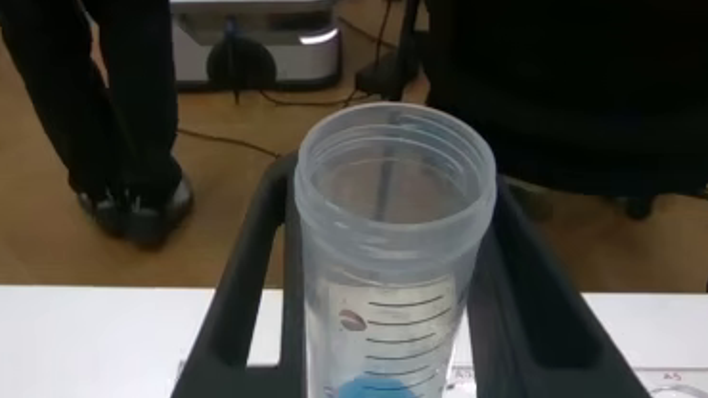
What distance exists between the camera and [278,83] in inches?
73.14

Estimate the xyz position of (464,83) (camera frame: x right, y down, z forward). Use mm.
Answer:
(147, -156, 842)

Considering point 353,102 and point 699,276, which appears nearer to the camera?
point 699,276

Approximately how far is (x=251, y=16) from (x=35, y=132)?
0.691 m

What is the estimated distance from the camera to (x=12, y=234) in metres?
1.373

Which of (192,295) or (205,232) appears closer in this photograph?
(192,295)

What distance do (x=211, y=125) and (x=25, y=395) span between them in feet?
4.929

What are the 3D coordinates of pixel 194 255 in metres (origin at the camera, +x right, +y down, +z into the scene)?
(-0.352, 0.124, 1.341)

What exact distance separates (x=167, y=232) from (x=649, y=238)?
42.54 inches

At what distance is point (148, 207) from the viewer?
1.308 m

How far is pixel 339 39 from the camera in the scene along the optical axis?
6.098 feet

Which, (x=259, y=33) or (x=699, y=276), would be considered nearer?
(x=699, y=276)

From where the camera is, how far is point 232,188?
1.523m

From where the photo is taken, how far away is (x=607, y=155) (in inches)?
34.08

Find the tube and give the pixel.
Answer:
(387, 316)

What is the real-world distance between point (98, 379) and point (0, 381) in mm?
47

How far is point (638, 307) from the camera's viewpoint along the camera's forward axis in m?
0.331

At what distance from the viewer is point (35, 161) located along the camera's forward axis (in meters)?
1.584
